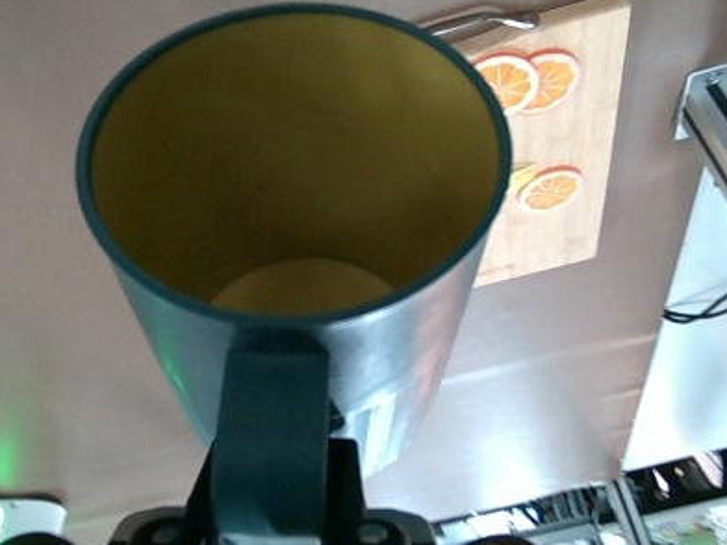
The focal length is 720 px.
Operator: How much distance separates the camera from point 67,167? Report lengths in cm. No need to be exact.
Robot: 53 cm.
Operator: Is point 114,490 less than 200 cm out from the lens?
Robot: Yes.
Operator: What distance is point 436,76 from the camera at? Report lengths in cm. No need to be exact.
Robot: 16 cm.
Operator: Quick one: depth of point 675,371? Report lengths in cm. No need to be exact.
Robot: 113 cm.
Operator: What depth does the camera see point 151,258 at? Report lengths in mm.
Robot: 175 mm.
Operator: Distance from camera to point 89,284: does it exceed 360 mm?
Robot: Yes.
